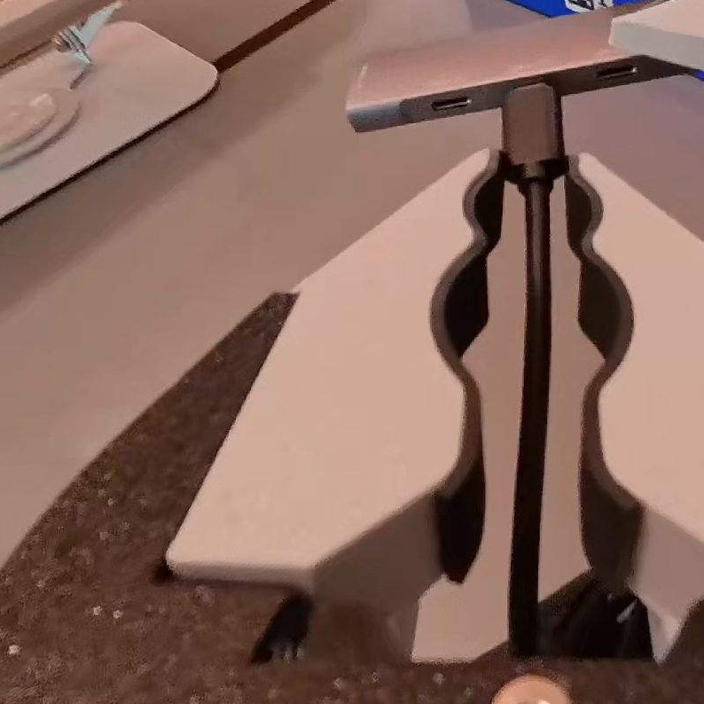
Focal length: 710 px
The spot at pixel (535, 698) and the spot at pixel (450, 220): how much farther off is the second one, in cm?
5.4 centimetres.
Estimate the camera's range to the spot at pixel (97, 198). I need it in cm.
42.8 centimetres.
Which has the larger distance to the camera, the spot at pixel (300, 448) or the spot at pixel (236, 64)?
The spot at pixel (236, 64).
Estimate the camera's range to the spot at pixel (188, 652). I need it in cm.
6.8 centimetres.
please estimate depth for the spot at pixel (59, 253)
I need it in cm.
40.7 centimetres.
